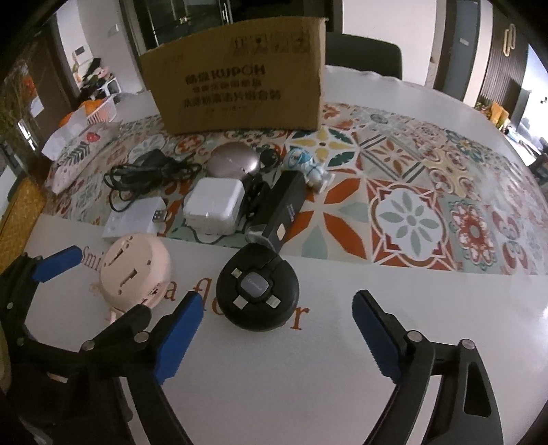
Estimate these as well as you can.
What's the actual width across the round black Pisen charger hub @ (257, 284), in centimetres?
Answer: about 5.3 cm
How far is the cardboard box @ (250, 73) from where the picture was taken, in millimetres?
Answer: about 177 mm
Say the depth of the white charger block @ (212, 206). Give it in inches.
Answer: about 6.2 in
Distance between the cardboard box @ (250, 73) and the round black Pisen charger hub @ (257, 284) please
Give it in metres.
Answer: about 0.213 m
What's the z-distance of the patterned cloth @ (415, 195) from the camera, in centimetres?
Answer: about 18.5 cm
